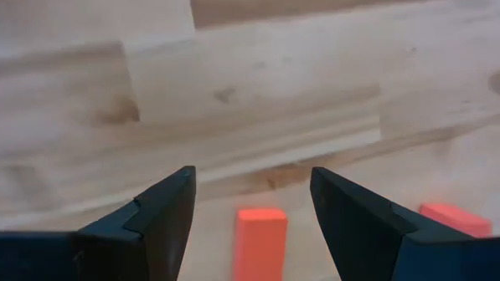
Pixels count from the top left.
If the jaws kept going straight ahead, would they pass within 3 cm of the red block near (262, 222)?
No.
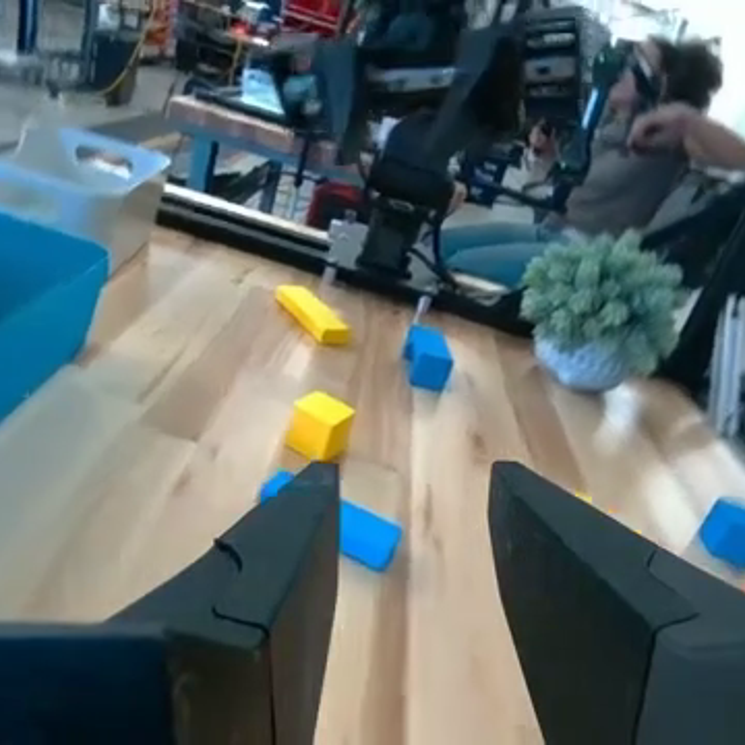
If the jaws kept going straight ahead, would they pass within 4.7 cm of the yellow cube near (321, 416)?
No.
